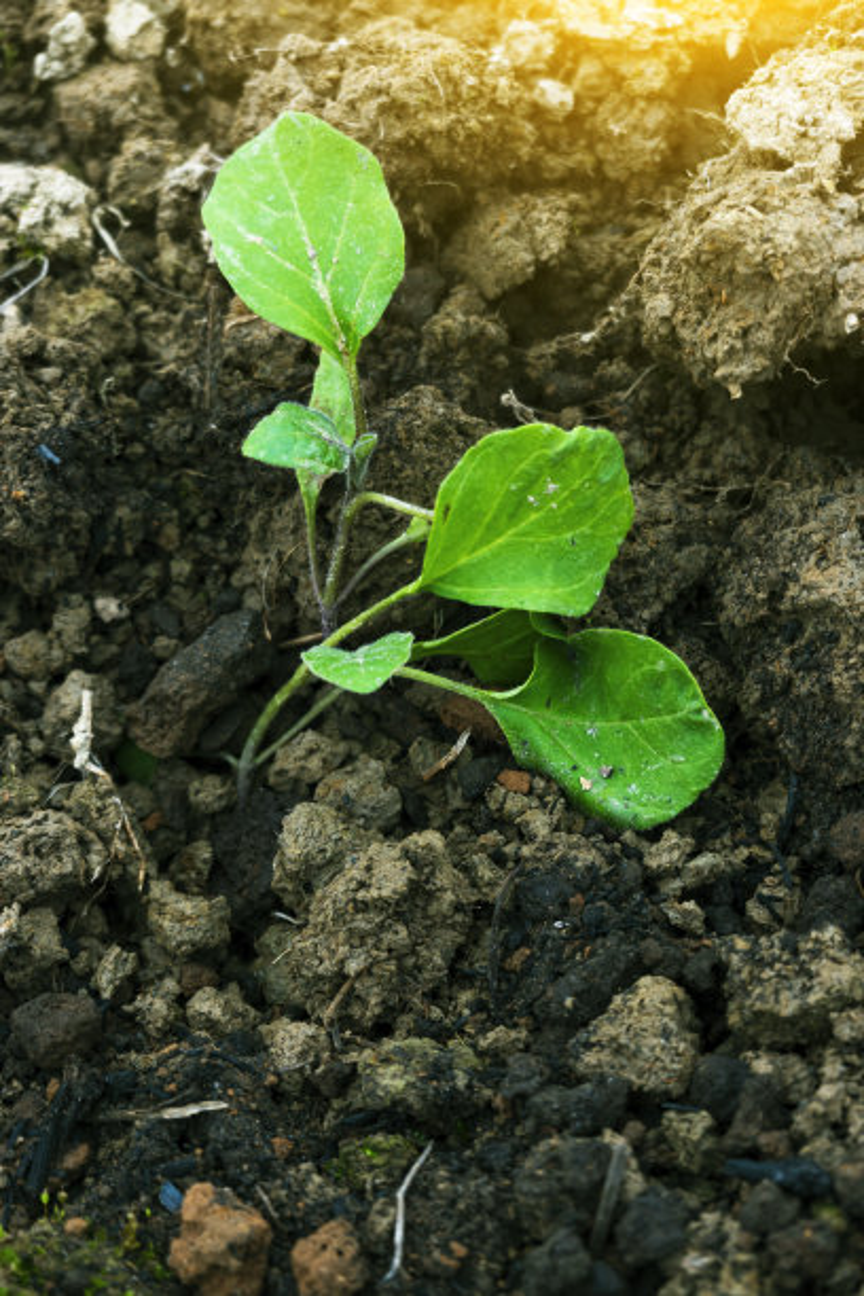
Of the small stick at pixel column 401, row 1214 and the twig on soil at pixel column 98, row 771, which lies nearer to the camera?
the small stick
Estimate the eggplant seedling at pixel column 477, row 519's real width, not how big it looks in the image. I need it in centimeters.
Probably around 10.4 cm.
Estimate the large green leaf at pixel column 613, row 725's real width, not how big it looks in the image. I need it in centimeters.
Close to 3.8 cm.
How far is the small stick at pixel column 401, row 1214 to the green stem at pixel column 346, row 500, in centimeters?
approx 15.9 cm
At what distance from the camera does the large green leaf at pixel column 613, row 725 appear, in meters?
The camera is 0.377 m from the large green leaf at pixel column 613, row 725.
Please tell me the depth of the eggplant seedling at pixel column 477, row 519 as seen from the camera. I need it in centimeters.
It's roughly 37.0 cm from the lens.
